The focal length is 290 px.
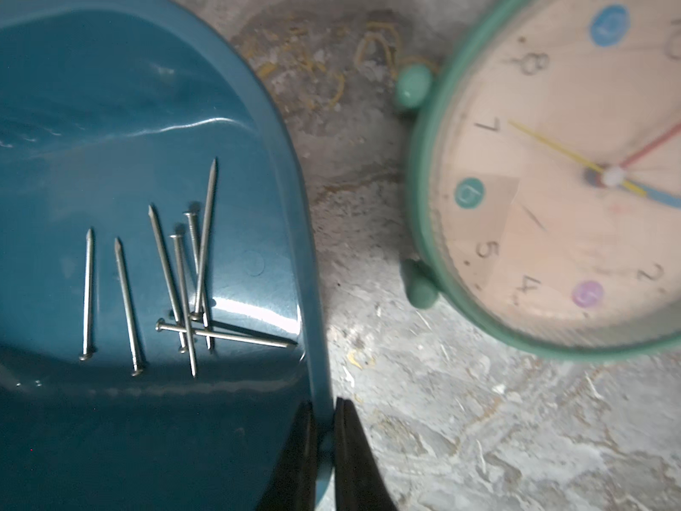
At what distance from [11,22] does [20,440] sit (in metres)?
0.18

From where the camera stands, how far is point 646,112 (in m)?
0.10

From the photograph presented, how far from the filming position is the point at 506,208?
10.6 centimetres

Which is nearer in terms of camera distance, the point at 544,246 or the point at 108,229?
the point at 544,246

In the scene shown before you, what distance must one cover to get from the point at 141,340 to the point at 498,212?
18.9 centimetres

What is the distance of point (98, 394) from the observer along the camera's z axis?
0.16 metres

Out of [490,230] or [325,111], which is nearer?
[490,230]

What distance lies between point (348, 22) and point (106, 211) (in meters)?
0.14

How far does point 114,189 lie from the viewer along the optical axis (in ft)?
0.46

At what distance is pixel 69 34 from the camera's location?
0.08m

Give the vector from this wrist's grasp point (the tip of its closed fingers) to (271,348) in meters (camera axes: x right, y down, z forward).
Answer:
(-0.035, -0.004, 0.056)

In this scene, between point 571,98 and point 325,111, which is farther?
point 325,111

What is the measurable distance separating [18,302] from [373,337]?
0.21m

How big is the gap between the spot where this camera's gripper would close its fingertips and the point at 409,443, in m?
0.10

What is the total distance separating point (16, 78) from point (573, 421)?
11.49 inches

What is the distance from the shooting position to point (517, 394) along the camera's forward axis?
0.16m

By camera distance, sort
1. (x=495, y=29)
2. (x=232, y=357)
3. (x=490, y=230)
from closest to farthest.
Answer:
(x=495, y=29), (x=490, y=230), (x=232, y=357)

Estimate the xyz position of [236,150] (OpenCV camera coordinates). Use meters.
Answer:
(-0.049, -0.046, 0.132)

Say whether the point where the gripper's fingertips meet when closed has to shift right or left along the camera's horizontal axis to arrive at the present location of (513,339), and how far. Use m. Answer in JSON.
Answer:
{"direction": "right", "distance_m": 0.067}

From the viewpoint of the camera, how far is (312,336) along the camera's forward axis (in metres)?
0.07

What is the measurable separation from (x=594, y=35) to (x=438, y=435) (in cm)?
18.1

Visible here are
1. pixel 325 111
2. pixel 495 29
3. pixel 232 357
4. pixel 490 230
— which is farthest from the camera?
pixel 232 357

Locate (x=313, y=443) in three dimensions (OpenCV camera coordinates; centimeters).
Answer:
(-0.7, 4.3, 7.1)

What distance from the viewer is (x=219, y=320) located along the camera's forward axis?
5.99 inches

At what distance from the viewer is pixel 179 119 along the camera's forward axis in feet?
0.42

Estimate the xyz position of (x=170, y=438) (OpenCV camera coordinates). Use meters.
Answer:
(-0.084, 0.084, 0.139)

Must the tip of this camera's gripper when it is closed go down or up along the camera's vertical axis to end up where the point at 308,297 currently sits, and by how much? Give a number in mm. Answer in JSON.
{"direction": "up", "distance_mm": 40}
